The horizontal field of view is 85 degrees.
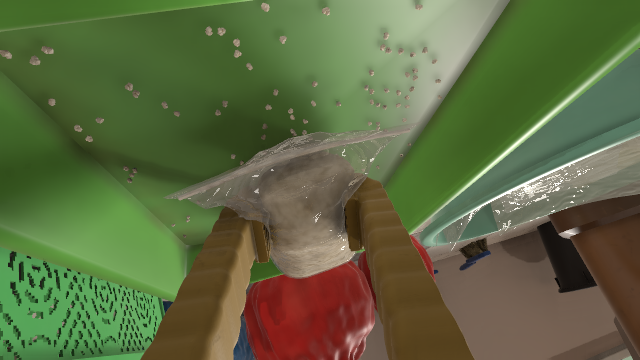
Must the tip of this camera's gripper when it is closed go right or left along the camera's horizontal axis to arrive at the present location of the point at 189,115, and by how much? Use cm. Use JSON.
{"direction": "left", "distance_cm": 5.1}

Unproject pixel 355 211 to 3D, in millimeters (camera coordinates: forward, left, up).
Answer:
(197, -20, -18)

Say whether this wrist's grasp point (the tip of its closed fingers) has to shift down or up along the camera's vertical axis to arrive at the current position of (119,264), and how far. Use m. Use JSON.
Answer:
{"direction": "down", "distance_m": 0.025}

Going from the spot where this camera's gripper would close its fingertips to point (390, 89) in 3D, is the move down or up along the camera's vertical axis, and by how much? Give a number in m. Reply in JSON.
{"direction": "up", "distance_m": 0.070}

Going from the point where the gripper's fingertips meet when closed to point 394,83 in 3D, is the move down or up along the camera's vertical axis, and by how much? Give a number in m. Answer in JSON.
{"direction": "up", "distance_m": 0.072}

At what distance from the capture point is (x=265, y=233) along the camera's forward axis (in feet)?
0.654

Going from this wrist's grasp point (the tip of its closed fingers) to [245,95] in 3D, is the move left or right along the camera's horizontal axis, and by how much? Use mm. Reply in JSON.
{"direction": "left", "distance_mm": 25}

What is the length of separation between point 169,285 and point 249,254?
0.126 m

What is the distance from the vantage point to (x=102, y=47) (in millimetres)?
116

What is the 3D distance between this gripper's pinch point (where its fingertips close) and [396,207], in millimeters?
136

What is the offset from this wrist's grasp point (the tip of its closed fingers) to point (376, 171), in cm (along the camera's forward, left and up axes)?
(6.6, -5.7, 2.8)

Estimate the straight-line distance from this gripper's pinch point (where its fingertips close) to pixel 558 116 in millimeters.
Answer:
181

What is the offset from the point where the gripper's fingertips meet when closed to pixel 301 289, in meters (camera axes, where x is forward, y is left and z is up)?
(0.309, 0.020, -0.149)

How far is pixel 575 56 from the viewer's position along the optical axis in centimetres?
13.9

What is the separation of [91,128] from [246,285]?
9.8 centimetres

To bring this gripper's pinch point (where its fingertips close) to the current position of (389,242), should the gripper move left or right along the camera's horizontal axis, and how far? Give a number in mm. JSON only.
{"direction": "right", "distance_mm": 38}

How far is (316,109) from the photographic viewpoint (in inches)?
7.36

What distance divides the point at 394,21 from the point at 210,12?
74mm

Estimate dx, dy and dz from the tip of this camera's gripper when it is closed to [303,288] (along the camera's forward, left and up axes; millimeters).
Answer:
(309, 17, -148)

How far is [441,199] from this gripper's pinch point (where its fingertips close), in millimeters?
106
